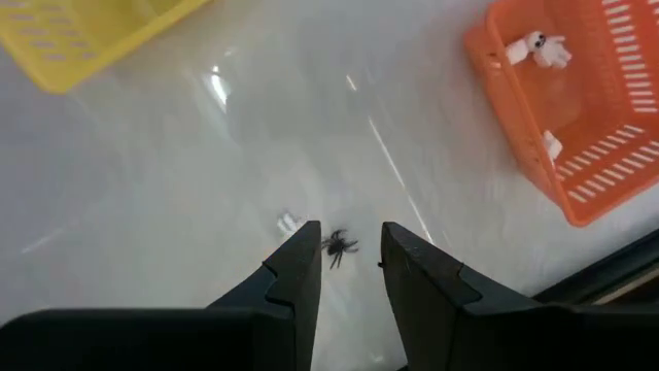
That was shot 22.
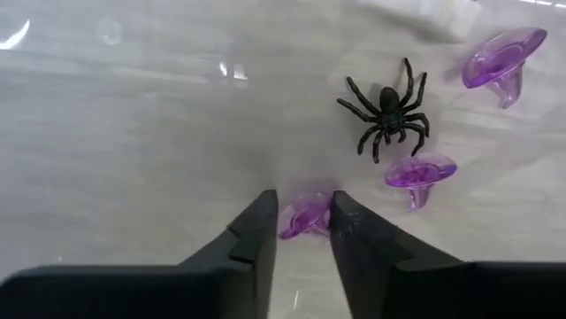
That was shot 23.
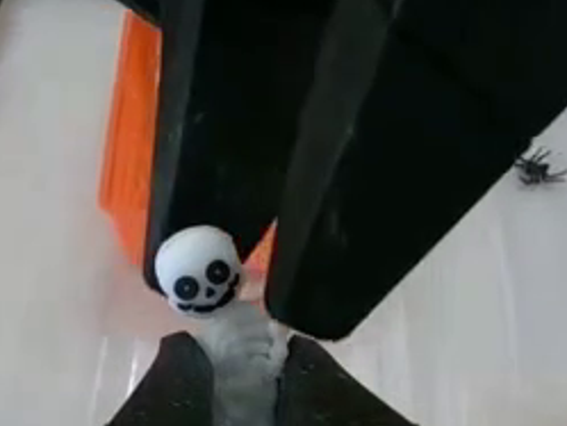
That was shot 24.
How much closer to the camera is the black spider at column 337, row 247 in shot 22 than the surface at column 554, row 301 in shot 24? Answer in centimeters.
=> 14.5 cm
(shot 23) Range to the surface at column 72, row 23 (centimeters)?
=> 8.4 cm
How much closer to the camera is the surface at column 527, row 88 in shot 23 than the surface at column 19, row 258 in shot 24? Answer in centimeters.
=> 27.5 cm
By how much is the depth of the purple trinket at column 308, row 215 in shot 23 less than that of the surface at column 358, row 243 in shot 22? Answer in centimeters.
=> 16.0 cm
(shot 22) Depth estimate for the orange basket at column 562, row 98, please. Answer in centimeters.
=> 24.3 cm
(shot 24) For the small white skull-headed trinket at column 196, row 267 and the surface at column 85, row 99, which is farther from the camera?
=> the surface at column 85, row 99
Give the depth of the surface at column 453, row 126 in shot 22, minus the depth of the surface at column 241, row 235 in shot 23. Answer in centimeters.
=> 17.4 cm
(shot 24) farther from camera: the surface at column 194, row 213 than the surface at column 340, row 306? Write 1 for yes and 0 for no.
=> 1
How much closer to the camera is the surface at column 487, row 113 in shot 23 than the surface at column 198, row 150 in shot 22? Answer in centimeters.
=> 13.5 cm
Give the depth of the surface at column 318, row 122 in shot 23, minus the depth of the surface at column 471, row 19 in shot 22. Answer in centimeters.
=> -12.7 cm
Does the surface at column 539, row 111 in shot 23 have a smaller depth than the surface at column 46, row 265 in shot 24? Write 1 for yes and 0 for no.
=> 1
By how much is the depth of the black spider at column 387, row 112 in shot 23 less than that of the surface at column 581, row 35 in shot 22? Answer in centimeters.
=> 13.6 cm
